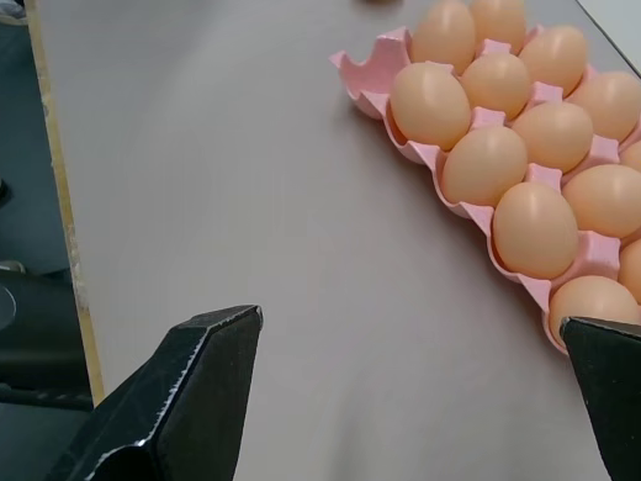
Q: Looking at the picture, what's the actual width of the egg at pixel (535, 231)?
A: 3.8 cm.
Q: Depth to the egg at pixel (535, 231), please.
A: 22.1 cm.
